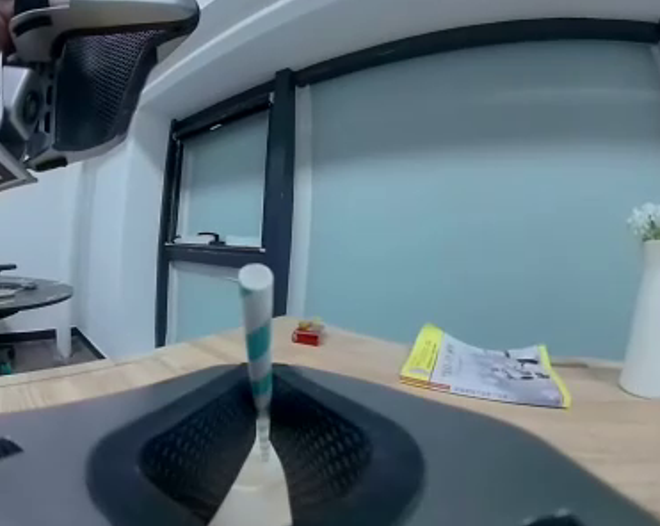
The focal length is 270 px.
Prompt: In this picture, how far from the camera is pixel (89, 285) in inches?
Response: 57.9 inches

Prompt: Can you measure pixel (89, 285) to pixel (225, 342) in inches?
Response: 71.4 inches

Prompt: For this photo, is pixel (201, 86) or pixel (516, 274) closer to the camera?
Response: pixel (516, 274)

Prompt: Where along the depth axis is pixel (225, 342), counting from the camera in inches?
Response: 19.3 inches

Prompt: How long would a straight line from pixel (201, 86) to pixel (440, 148) be in inches?
Response: 45.3 inches

Prompt: Can you tell how far pixel (440, 148) is from the camera in inches?
Response: 34.6 inches

